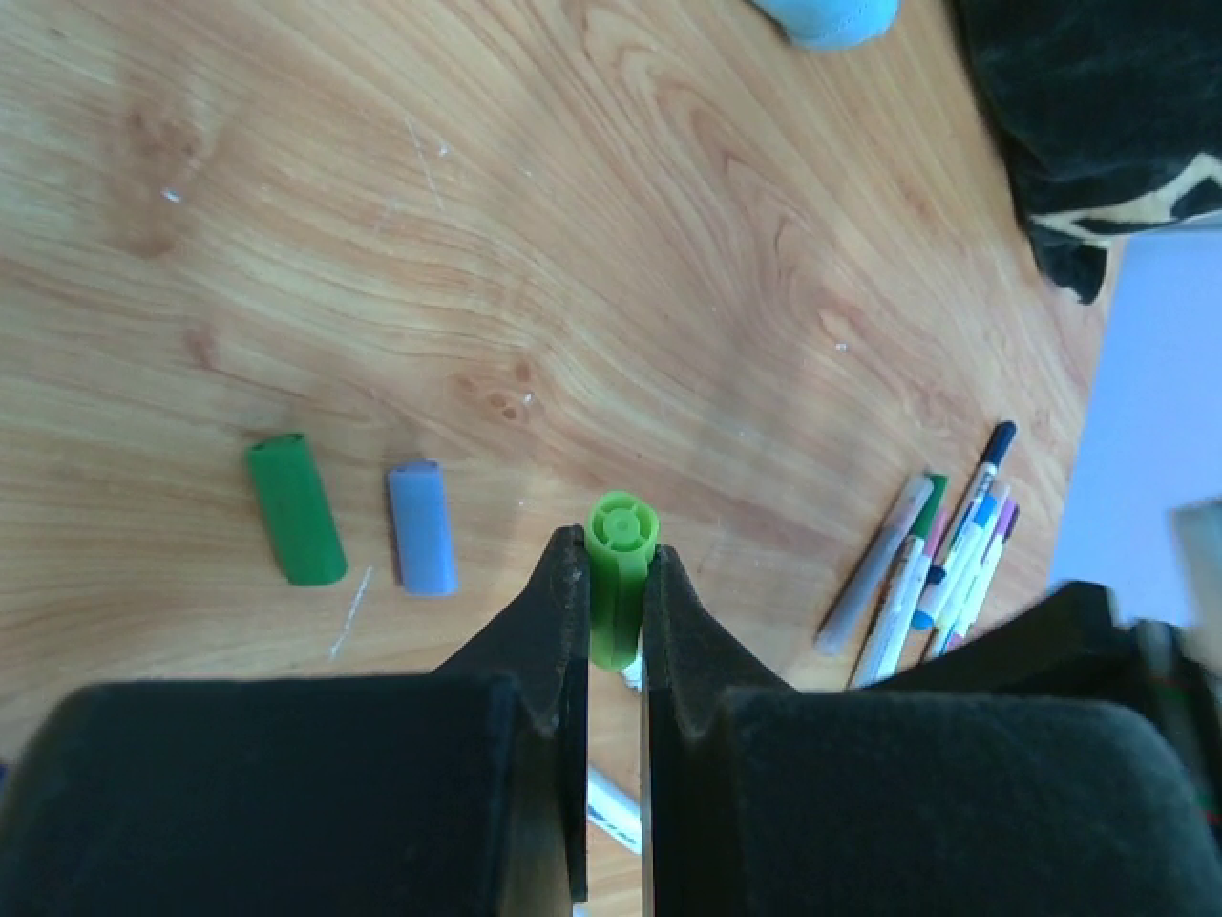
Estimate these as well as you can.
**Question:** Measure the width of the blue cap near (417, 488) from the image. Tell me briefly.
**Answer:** roughly 0.012 m

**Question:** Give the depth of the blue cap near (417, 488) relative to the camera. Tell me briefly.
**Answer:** Its depth is about 0.168 m.

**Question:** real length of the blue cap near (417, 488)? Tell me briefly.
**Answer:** close to 0.032 m

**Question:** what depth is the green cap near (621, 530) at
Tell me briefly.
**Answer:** Its depth is about 0.125 m.

